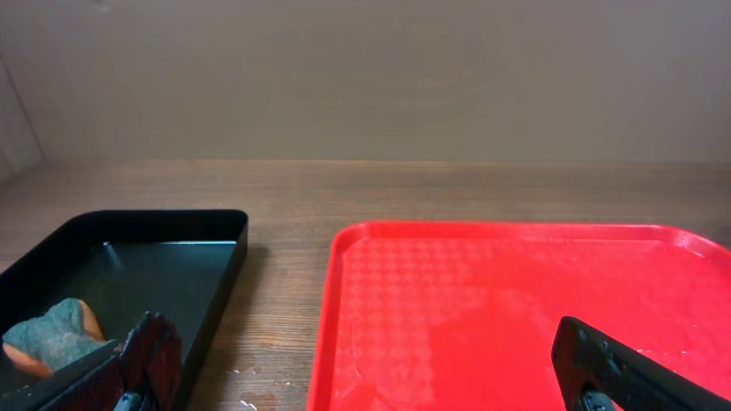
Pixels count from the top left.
Along the viewing direction, how far away is point [385, 337]?
0.304 meters.

For this photo, is point [136, 173] or point [563, 206] closer to the camera?
Point [563, 206].

Less than 0.9 meters from the camera: is that where point [431, 81] is? Return a boolean.
True

